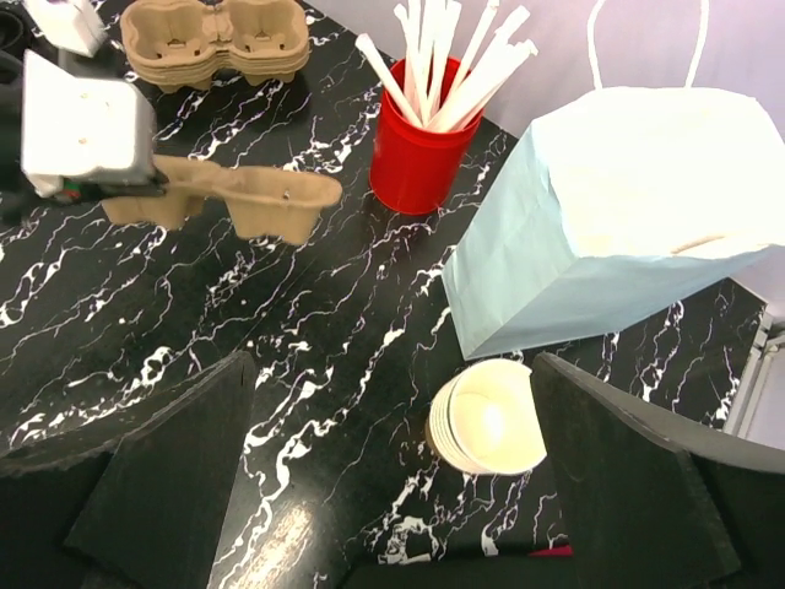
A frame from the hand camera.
- am i left of the red cup
Return a boolean.
- True
- Estimate the camera's range to the red cup.
- 51.0 centimetres
